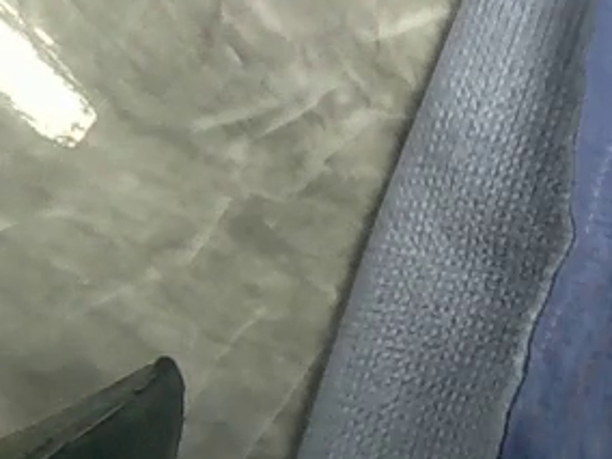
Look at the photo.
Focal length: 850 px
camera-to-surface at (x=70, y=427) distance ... 11.6 centimeters
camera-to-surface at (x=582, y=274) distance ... 20.0 centimeters
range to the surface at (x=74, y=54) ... 21.3 centimeters
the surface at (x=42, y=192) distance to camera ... 21.2 centimeters
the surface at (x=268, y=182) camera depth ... 23.3 centimeters
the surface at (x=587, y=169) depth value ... 20.2 centimeters
